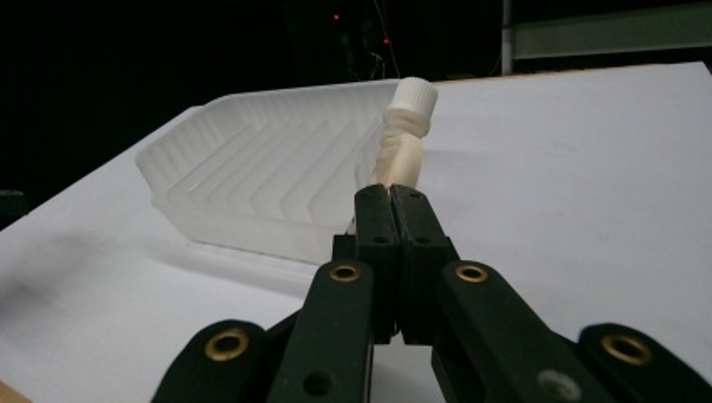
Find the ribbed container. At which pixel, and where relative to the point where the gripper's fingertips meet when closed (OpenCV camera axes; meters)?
[254,168], offset (-0.095, -0.034, 0.198)

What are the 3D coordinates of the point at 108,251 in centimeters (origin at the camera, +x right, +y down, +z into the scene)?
(-26.3, 5.3, 38.6)

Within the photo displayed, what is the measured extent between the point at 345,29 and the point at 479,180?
1.841 m

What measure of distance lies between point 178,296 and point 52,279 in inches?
6.95

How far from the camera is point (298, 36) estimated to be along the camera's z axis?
1603mm

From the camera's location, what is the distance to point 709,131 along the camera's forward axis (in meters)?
0.298

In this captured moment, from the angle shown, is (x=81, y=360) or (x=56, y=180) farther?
(x=56, y=180)

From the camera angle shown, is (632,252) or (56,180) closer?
(632,252)

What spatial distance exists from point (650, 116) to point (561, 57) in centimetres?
154.0

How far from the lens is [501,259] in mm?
249

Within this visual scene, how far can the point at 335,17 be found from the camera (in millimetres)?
1825

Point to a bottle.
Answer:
(403, 138)

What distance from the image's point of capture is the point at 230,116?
39.8 centimetres

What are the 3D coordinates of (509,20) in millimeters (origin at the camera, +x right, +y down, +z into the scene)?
(655, -765, 1539)

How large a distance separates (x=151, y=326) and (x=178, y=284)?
4.1 centimetres

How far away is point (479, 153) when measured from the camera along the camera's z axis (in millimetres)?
355

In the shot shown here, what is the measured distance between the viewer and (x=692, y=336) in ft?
0.599

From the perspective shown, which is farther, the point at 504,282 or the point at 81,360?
the point at 81,360

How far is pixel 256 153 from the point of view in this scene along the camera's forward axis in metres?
0.336
